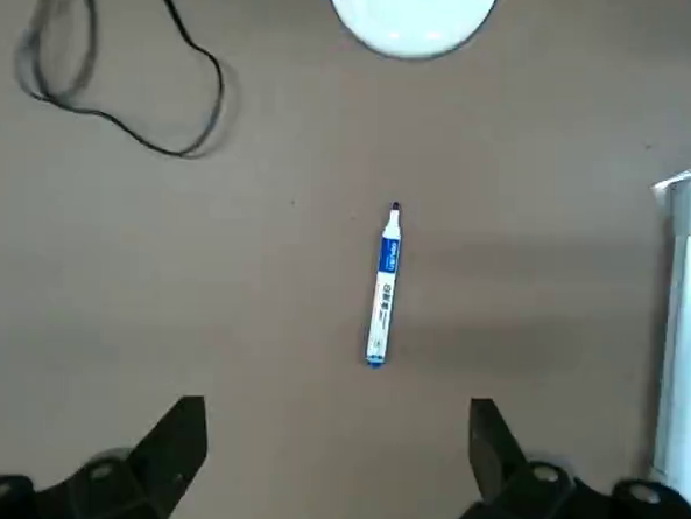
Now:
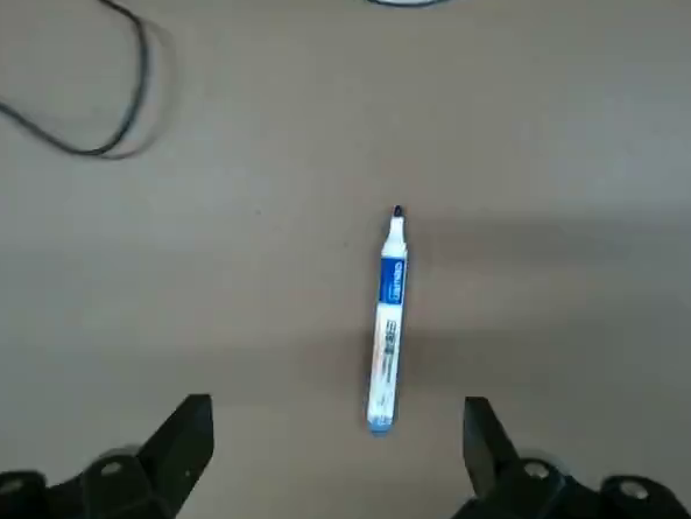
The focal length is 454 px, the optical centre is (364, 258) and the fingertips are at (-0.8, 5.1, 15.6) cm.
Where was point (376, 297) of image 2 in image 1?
[377, 267]
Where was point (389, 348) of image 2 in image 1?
[385, 304]
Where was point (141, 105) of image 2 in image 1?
[216, 119]
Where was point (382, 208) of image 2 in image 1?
[384, 203]
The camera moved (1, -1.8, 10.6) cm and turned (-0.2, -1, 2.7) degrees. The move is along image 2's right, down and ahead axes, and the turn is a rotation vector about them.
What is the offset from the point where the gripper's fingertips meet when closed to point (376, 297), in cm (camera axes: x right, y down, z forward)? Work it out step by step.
Same point in image 1: (377, 267)
Lens distortion: small
Corrected for the turn = (377, 267) rotated by (0.2, 1, -2.7) degrees = (385, 265)
Disparity in y = 265 - 297 = -32 px
Pixels from centre = 265 - 258 = 7 px
Depth = (focal length * move down - pixels from centre * move ahead) / disparity = (454 * (-1.8) - 7 * 10.6) / (-32) = (-817.2 - 74.2) / (-32) = -891.4 / (-32) = 27.9 cm
Right of the camera = (x - centre x) * depth / focal length = (376 - 364) * 27.9 / 454 = 0.7 cm
Down from the camera = (y - centre y) * depth / focal length = (297 - 258) * 27.9 / 454 = 2.4 cm
Offset = (right, down, depth) - fingertips = (0.7, 2.4, 27.9) - (-0.8, 5.1, 15.6) = (1.5, -2.7, 12.3) cm
If I closed now, would that point be between the fingertips? no
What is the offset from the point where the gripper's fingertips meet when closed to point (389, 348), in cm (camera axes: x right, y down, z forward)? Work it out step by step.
Same point in image 1: (385, 304)
Lens distortion: small
Corrected for the turn = (385, 304) rotated by (0.2, 1, -2.7) degrees = (395, 301)
Disparity in y = 301 - 348 = -47 px
Pixels from centre = 301 - 258 = 43 px
Depth = (focal length * move down - pixels from centre * move ahead) / disparity = (454 * (-1.8) - 43 * 10.6) / (-47) = (-817.2 - 455.8) / (-47) = -1273 / (-47) = 27.1 cm
Right of the camera = (x - centre x) * depth / focal length = (389 - 364) * 27.1 / 454 = 1.5 cm
Down from the camera = (y - centre y) * depth / focal length = (348 - 258) * 27.1 / 454 = 5.4 cm
Offset = (right, down, depth) - fingertips = (1.5, 5.4, 27.1) - (-0.8, 5.1, 15.6) = (2.3, 0.3, 11.5) cm
If I closed now, would that point be between the fingertips? no
